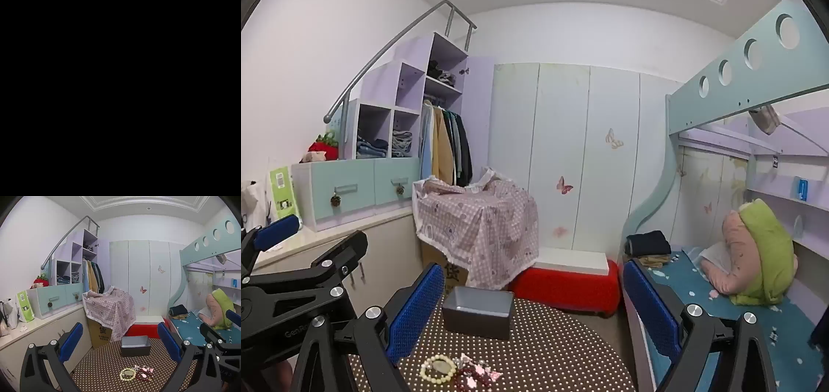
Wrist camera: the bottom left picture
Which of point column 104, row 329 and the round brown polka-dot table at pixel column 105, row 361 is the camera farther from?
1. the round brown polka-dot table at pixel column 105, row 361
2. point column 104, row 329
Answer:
2
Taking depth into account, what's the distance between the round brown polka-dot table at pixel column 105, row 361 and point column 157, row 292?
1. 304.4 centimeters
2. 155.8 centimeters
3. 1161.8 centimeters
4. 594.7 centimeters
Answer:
2
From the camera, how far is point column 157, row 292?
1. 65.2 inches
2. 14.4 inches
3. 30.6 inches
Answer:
1
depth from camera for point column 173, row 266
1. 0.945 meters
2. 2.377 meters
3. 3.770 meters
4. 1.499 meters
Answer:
4
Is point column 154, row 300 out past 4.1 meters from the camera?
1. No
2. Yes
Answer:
1
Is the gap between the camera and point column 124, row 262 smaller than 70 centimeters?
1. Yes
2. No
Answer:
2
